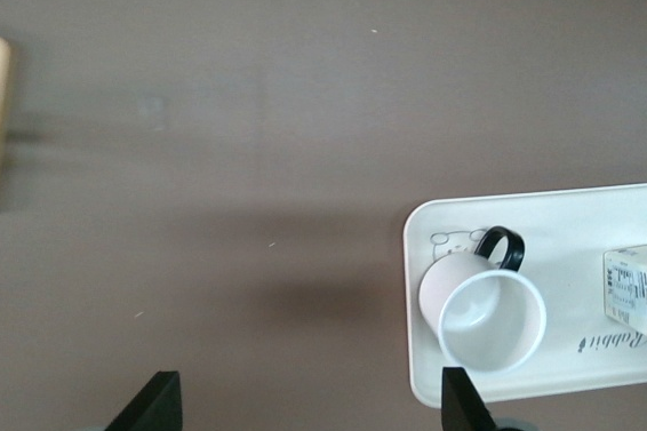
To put the black handle dead centre, is aiming the camera a bit more to the left the correct fix?
Answer: no
To nudge the black handle with the gripper, which way should the gripper head, right or left, from the camera's view?
Answer: right
If the gripper closed right now aiming at the cup, on which side of the cup, from the camera's view, would the gripper close, right or left?
Answer: left
